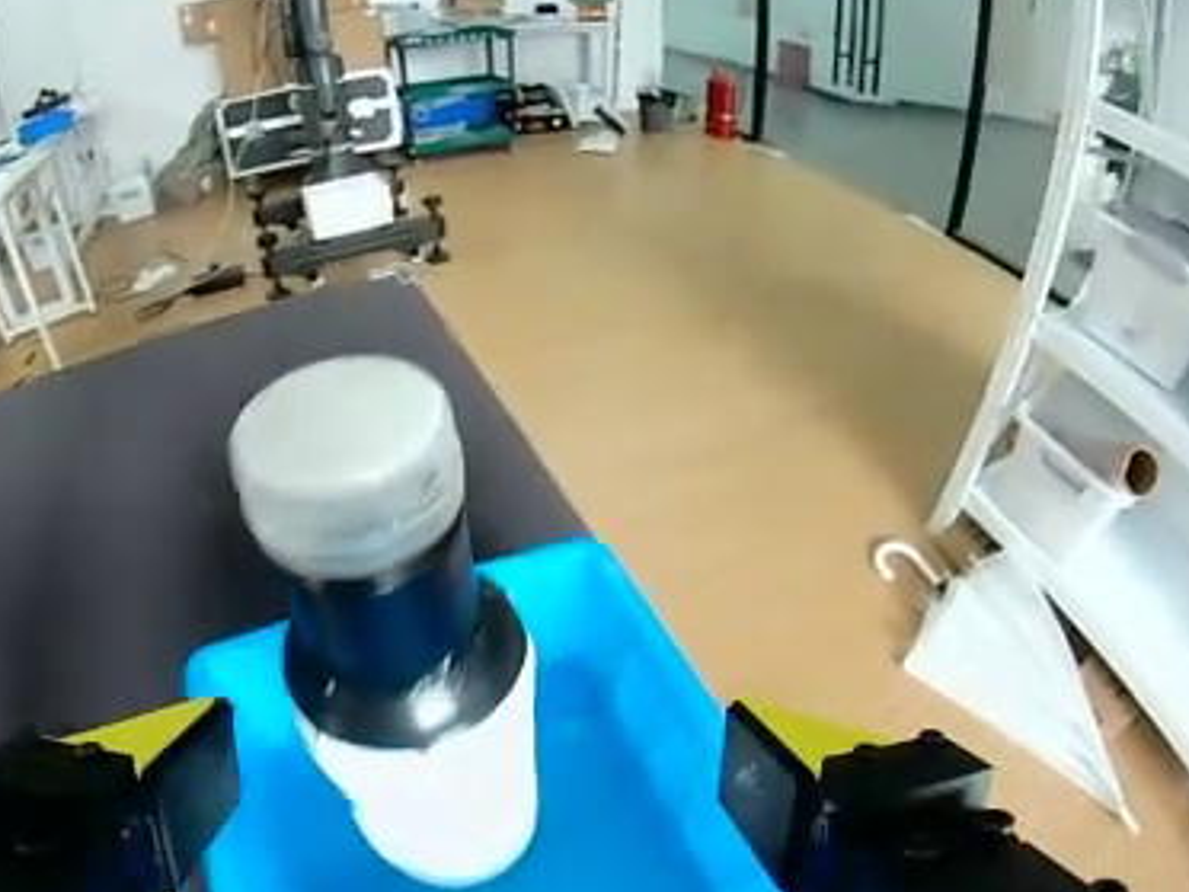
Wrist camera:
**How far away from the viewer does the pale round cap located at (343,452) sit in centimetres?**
10.7 cm from the camera.

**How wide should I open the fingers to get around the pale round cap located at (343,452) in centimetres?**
It measures about 3.8 cm.

